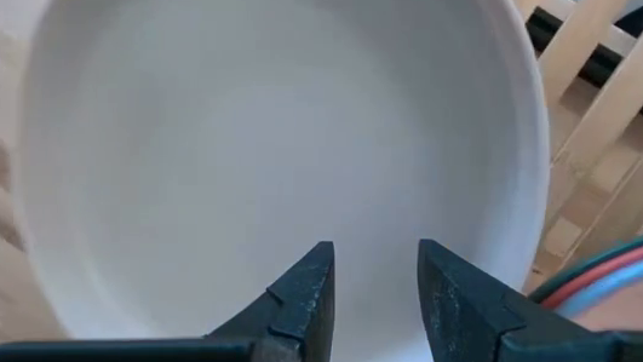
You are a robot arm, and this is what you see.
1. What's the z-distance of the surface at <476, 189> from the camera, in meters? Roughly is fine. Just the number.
0.13
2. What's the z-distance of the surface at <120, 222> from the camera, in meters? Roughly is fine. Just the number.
0.17
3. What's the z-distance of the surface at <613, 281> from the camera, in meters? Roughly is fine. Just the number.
0.11
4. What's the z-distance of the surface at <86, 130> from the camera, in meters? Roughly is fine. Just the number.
0.17
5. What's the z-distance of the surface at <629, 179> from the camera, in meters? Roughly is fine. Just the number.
0.15
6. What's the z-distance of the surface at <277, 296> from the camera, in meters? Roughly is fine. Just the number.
0.07
